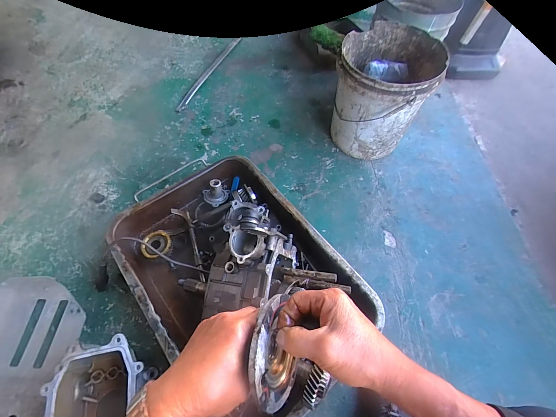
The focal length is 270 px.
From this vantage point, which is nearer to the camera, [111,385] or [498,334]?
[111,385]

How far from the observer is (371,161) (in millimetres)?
942

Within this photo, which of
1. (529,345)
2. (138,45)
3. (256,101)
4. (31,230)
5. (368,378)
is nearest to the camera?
(368,378)

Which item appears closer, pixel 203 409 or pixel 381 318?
pixel 203 409

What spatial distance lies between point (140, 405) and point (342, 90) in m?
0.820

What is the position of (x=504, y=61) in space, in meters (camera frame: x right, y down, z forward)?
(1.144, -0.742, 1.364)

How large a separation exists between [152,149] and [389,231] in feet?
2.751

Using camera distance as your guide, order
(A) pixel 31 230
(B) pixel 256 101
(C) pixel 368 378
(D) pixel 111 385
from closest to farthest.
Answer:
(C) pixel 368 378, (D) pixel 111 385, (A) pixel 31 230, (B) pixel 256 101

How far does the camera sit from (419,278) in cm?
75.6

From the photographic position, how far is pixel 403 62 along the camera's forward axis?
84.6 centimetres

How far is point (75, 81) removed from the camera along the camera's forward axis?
1.116 m

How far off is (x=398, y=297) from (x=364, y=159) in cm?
46.5

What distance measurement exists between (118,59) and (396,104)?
1183 millimetres

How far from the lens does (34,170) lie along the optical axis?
35.47 inches

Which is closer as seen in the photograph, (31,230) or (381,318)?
(381,318)

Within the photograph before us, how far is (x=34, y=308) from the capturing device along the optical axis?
2.209ft

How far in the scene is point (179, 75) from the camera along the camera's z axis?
114.6 cm

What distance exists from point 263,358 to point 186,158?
0.801m

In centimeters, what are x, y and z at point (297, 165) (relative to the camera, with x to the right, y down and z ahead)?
(6.7, -15.2, 93.9)

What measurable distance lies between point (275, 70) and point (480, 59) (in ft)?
3.138

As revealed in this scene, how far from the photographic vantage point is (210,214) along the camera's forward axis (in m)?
0.798

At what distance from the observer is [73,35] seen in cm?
126.1

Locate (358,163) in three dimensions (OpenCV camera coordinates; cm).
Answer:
(28.0, -15.9, 94.3)
